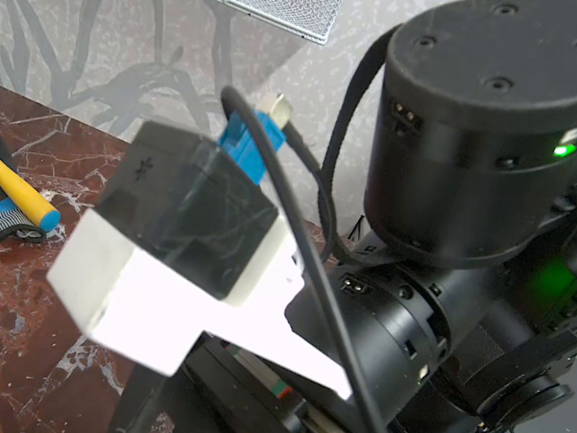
Q: Q: distance between the point at (389, 314) and the point at (234, 214) (centimeters)? Format: JSON
A: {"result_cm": 9.6}
Q: Q: distance between the point at (111, 204) and the point at (25, 136) (centimeters)? Format: JSON
A: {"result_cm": 51.4}
Q: Q: distance between the point at (340, 59) and the point at (122, 46) (centimeters)? Format: JSON
A: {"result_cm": 30.6}
Q: Please report the distance between the lens and the point at (416, 219). Give it in centimeters. Format: JSON
A: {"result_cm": 14.7}
Q: What's the depth to the point at (122, 46) (centimeters)? Format: JSON
A: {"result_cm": 58.7}
Q: Range to the point at (234, 214) (centimeters)? Format: JSON
A: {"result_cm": 8.5}
Q: How far back from the lens is the point at (111, 204) (centimeters)? Format: JSON
A: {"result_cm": 8.3}
